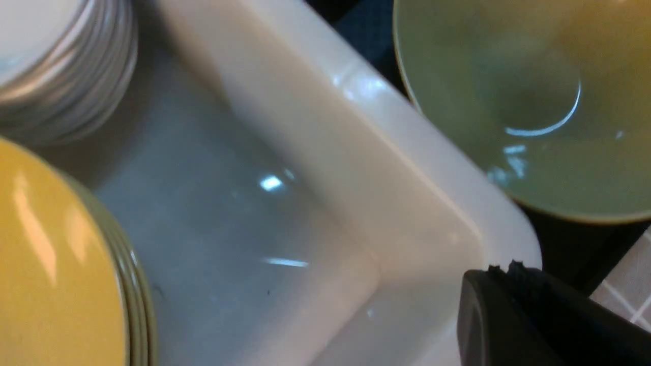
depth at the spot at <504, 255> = 17.4 cm
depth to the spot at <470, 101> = 33.1 cm
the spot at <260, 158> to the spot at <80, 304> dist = 14.9 cm
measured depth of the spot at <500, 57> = 34.0 cm
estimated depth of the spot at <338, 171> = 24.7 cm
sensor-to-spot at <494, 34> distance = 33.6 cm
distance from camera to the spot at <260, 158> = 32.5 cm
